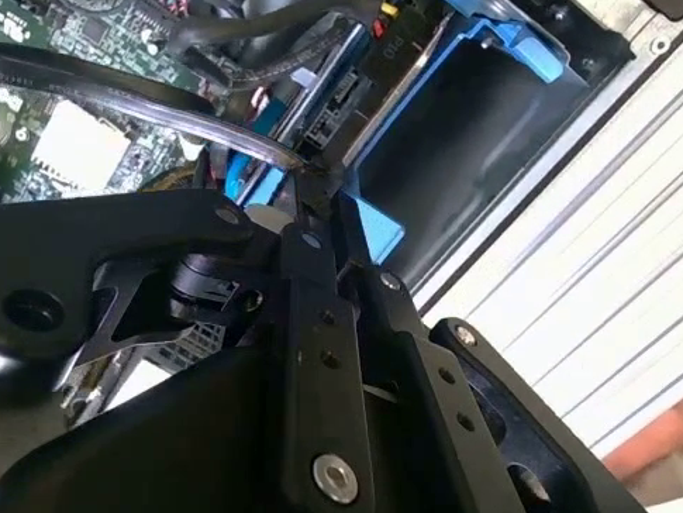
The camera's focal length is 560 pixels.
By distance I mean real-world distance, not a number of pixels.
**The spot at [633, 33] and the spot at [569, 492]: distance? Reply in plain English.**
Estimated: 12.5cm.

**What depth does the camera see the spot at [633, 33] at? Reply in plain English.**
Maybe 15.6cm.

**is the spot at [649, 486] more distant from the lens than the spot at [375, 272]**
Yep.

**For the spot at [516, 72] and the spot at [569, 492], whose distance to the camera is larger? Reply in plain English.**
The spot at [516, 72] is deeper.

